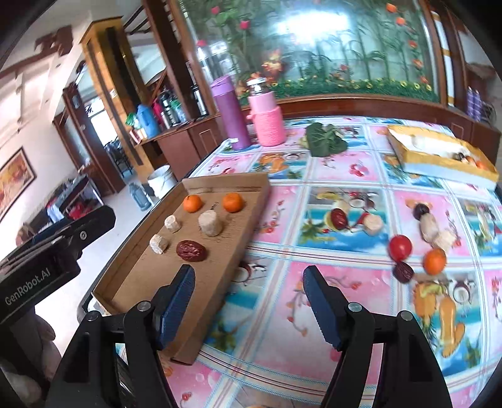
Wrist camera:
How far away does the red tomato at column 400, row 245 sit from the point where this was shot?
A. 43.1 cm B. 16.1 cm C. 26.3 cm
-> B
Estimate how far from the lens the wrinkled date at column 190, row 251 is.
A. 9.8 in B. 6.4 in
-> A
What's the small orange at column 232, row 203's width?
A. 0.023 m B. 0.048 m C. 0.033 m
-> C
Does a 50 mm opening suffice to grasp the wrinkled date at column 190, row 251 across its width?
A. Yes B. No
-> A
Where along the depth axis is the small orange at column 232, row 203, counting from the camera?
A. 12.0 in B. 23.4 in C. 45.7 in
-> A
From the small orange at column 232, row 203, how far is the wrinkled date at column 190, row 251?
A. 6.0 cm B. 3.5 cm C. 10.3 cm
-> C
